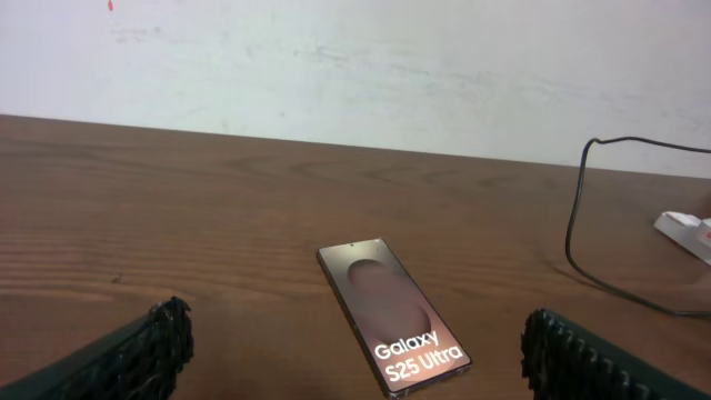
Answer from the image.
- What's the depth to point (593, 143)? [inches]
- around 27.9 inches
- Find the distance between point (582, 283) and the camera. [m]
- around 0.406 metres
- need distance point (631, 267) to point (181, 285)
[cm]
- around 52.0 centimetres
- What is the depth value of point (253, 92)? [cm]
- around 53.6 centimetres
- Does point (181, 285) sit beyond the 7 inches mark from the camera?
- yes
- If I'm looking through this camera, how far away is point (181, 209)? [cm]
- around 39.1 centimetres
